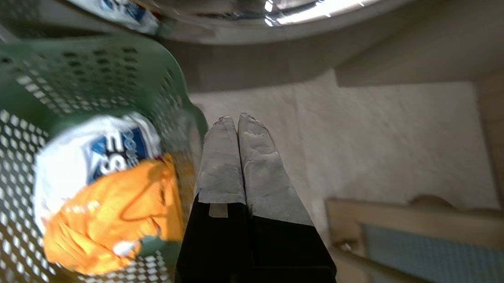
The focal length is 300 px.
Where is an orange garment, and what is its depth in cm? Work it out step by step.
Position in the image: (124, 209)
Edges: (44, 248), (178, 197)
Size in the image = √((178 - 44)² + (248 - 197)²) = 143 px
Actual size ≈ 24.6 cm
Depth = focal length × actual size / size in the image = 300 × 24.6 / 143 = 51.6 cm
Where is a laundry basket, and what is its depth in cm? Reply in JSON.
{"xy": [26, 88], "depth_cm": 45.7}
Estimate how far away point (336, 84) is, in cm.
83.0
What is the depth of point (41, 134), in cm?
55.2
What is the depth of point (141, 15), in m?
0.328
